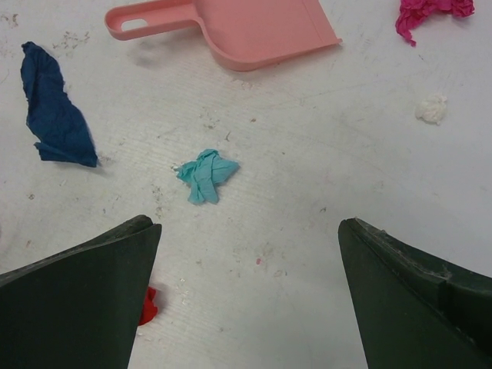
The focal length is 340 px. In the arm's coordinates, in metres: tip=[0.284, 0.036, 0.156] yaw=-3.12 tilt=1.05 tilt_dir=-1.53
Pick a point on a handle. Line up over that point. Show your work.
Handle: at (168, 15)
Where the gripper would land: (253, 234)
Gap right in the image: about -0.077 m
Gap up in the image: about 0.197 m
Image right, in the arm's axes = (cos(yaw), sin(yaw)) = (cos(-3.12), sin(-3.12)) = (-1.000, -0.022)
Image up, in the arm's axes = (-sin(yaw), cos(yaw)) = (0.022, -1.000)
Move = gap right * image right + gap up * image up = -0.077 * (-1.000, -0.022) + 0.197 * (0.022, -1.000) = (0.081, -0.195) m
Goal = tip + move = (0.284, 0.036) + (0.081, -0.195) = (0.365, -0.159) m
Distance to move = sqrt(0.081^2 + (-0.195)^2) = 0.211 m
Already lined up (within 0.02 m)? 0.211 >= 0.02, so no
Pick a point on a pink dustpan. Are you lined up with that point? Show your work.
Pink dustpan: at (259, 32)
Where the gripper would land: (253, 234)
Gap right in the image: about 0.006 m
Gap up in the image: about 0.199 m
Image right, in the arm's axes = (cos(yaw), sin(yaw)) = (cos(-3.12), sin(-3.12)) = (-1.000, -0.022)
Image up, in the arm's axes = (-sin(yaw), cos(yaw)) = (0.022, -1.000)
Move = gap right * image right + gap up * image up = 0.006 * (-1.000, -0.022) + 0.199 * (0.022, -1.000) = (-0.002, -0.199) m
Goal = tip + move = (0.284, 0.036) + (-0.002, -0.199) = (0.282, -0.163) m
Distance to move = sqrt((-0.002)^2 + (-0.199)^2) = 0.199 m
Lined up (within 0.02 m)? 0.199 >= 0.02, so no
